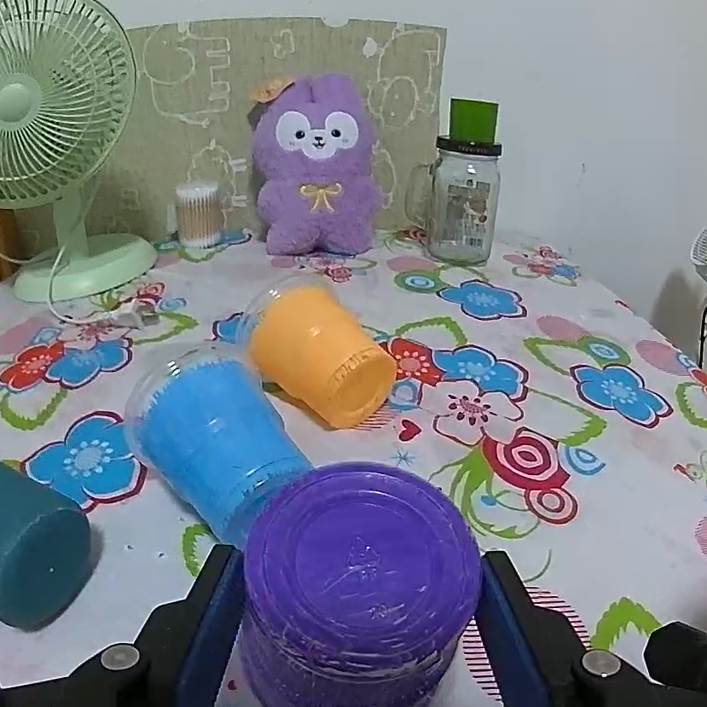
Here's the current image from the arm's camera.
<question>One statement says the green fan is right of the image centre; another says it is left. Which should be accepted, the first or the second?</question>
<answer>The second</answer>
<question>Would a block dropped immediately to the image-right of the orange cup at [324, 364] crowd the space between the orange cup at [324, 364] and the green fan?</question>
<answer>No</answer>
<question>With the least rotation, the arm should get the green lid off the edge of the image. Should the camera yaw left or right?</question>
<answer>Left</answer>
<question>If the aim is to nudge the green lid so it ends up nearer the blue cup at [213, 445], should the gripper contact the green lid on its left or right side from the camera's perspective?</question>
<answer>Right</answer>
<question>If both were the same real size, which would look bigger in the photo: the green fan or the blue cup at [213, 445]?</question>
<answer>The blue cup</answer>
